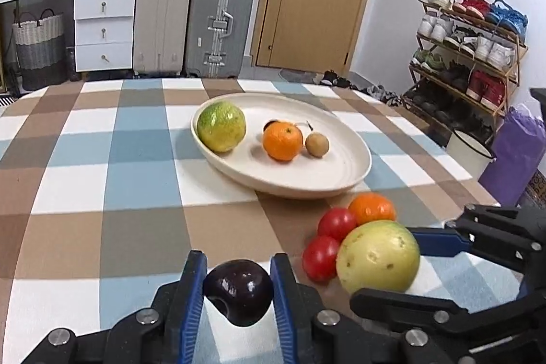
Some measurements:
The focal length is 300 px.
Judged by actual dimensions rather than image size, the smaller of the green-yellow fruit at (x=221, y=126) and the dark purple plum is the dark purple plum.
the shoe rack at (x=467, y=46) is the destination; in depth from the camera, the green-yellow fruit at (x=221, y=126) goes farther
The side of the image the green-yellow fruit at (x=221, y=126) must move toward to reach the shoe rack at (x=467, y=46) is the right.
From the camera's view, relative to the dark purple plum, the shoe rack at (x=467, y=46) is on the right.
